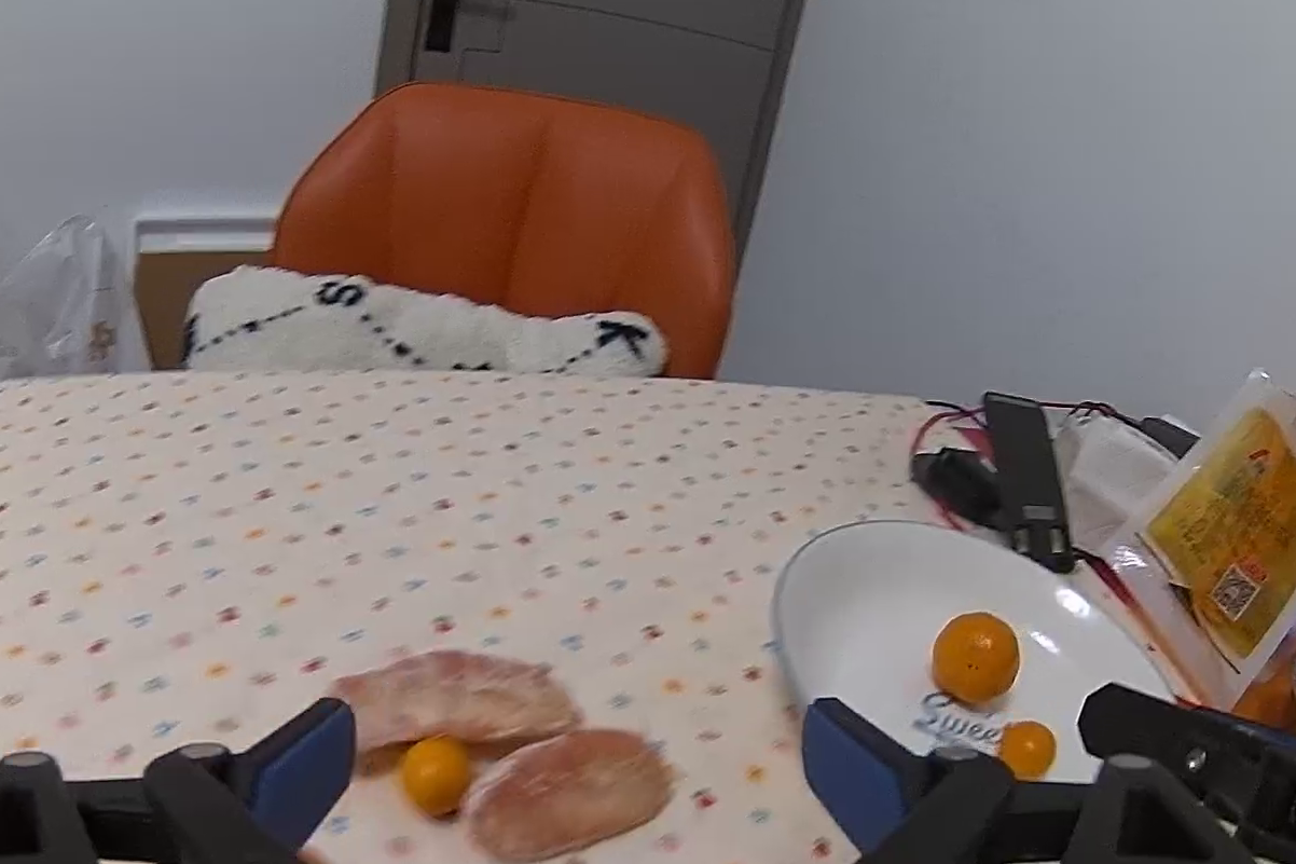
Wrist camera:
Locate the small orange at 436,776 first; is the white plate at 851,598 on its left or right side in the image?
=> right
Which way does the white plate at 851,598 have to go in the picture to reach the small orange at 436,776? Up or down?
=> down
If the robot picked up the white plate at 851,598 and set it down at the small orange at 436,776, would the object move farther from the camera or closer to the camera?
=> closer
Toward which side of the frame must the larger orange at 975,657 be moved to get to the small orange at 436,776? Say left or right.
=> left
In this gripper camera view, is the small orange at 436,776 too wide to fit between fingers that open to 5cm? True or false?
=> false
